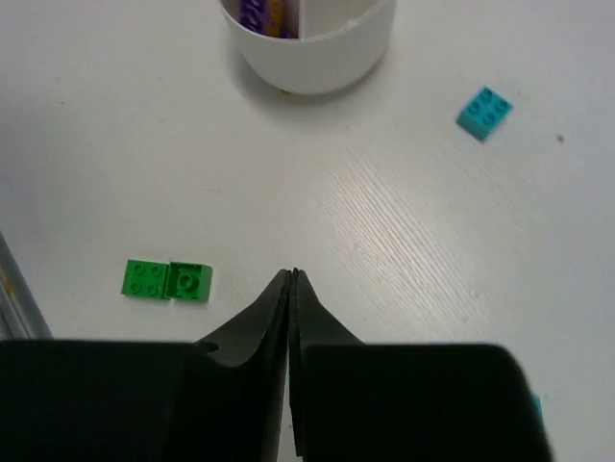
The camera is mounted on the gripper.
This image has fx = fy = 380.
If the bright green lego located at [146, 276] were picked up and set down at the round white divided dish located at [319, 63], it would have traveled across the image to the right.
The way the bright green lego located at [146, 276] must go, vertically in the frame, to land at the round white divided dish located at [319, 63] is up.
